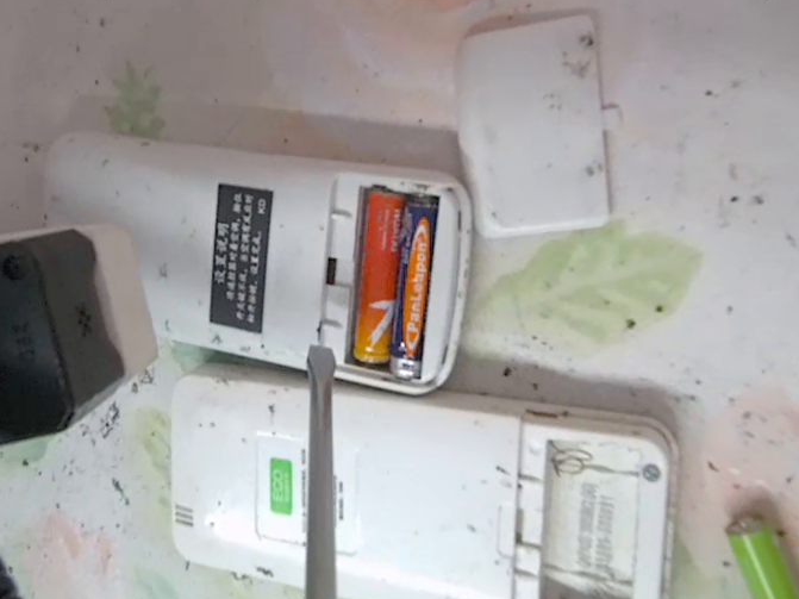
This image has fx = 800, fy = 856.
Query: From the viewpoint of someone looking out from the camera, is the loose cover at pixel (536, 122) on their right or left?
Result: Right.
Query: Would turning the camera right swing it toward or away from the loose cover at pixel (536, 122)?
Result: Toward.
